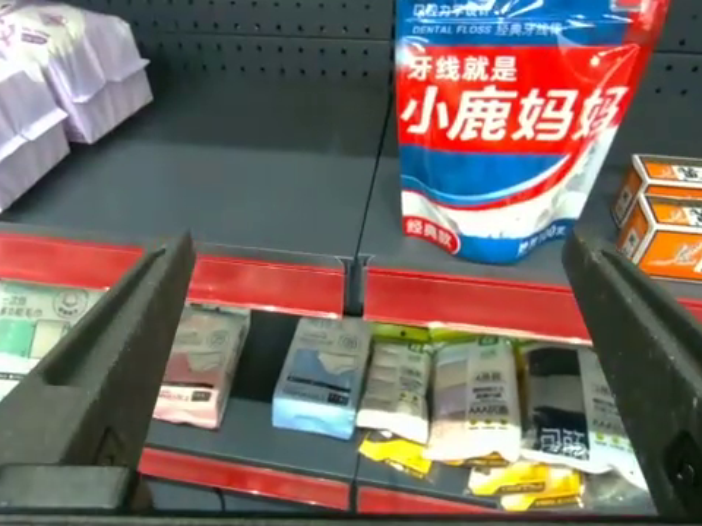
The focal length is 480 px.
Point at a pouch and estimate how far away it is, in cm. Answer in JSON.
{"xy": [516, 124], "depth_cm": 28.0}
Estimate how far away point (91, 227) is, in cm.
37.5
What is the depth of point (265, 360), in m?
0.769
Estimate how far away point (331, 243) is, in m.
0.349
